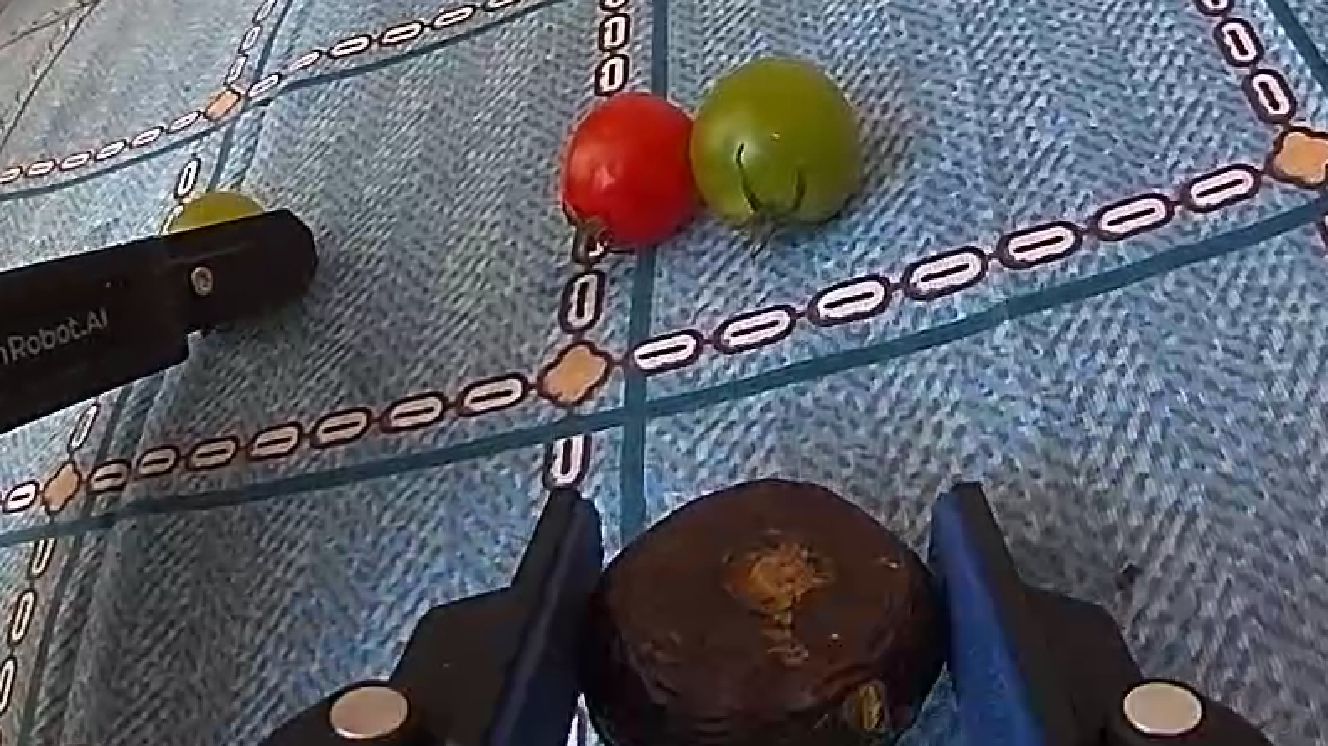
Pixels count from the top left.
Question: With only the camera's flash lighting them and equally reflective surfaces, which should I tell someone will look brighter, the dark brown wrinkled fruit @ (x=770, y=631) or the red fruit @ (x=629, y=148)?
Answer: the dark brown wrinkled fruit

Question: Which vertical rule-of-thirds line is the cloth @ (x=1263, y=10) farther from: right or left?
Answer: left

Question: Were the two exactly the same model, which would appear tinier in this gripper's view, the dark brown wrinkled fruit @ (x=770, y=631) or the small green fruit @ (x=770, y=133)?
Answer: the small green fruit

